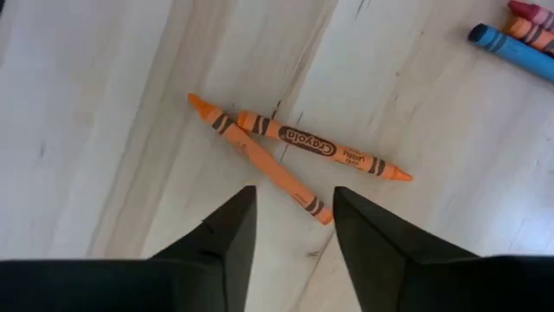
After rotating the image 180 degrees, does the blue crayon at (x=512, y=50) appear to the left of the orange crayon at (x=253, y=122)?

yes

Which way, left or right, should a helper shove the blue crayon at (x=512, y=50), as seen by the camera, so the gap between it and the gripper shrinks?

left

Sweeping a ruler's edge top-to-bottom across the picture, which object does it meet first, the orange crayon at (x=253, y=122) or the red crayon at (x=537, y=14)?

the red crayon

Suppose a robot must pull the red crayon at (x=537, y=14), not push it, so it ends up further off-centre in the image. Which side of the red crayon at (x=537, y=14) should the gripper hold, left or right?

right

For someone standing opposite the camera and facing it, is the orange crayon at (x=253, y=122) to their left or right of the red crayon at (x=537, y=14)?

right

